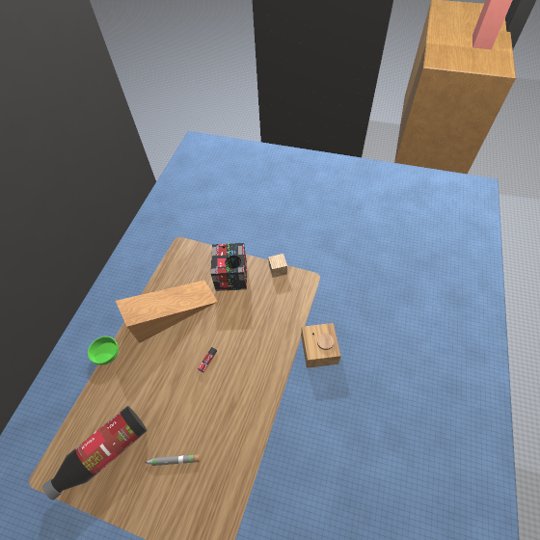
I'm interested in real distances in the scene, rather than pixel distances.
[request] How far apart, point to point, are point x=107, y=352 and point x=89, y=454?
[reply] Approx. 20.8 cm.
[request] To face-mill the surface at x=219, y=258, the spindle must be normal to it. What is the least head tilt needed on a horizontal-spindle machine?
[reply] Approx. 89°.
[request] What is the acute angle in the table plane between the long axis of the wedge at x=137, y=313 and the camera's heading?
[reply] Approx. 61°.
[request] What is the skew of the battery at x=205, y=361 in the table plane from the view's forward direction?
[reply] Approx. 30°.
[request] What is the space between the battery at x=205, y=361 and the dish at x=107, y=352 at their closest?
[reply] Approx. 16.7 cm.
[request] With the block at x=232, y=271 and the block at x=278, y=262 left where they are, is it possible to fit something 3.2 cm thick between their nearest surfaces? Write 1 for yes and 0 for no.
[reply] 1
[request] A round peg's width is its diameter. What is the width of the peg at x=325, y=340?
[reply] Approx. 3.2 cm.
